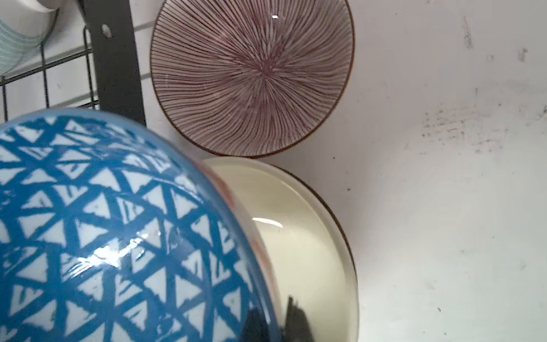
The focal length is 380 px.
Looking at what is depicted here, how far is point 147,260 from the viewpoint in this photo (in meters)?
0.15

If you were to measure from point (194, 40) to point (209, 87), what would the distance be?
3.0 centimetres

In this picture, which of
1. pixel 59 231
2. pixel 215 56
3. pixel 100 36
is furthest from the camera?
pixel 215 56

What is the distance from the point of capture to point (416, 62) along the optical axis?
232 millimetres

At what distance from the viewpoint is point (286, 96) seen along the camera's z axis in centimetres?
23.7

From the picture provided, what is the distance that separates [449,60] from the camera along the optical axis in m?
0.23

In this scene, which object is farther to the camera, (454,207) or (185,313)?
(454,207)

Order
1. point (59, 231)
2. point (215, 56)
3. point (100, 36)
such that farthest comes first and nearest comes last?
point (215, 56)
point (100, 36)
point (59, 231)

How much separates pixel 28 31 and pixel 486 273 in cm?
31.5

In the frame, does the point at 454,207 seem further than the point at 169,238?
Yes

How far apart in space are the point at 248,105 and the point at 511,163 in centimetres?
16.1

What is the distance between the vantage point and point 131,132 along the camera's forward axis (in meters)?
0.10

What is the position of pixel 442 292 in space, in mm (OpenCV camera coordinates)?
(96, 63, 226)

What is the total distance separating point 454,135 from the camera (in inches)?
8.90

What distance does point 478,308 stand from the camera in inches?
8.73

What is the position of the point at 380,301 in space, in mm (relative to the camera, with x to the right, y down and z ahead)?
(63, 70, 233)

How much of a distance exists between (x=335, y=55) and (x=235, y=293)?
0.420 feet

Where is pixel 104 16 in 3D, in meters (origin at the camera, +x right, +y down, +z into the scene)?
(-0.104, -0.089, 0.221)

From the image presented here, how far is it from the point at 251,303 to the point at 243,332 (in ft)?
0.11

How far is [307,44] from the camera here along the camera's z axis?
0.23 m

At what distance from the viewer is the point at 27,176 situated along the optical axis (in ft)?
0.39

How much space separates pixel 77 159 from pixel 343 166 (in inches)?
6.34
